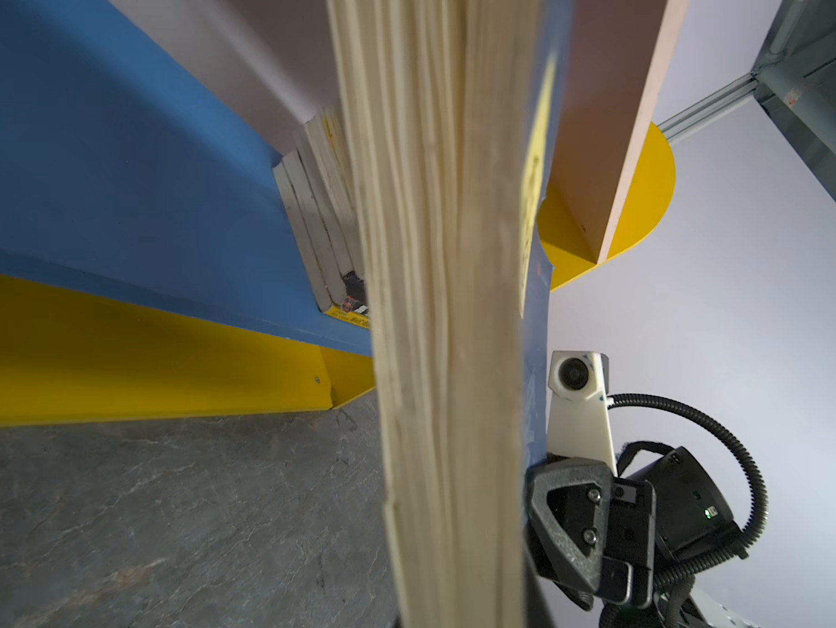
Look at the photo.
fingertip move to the blue board seen at (x=100, y=183) (L/R, U/D, F/B):
16.4 cm left / 6.6 cm up / 12.1 cm forward
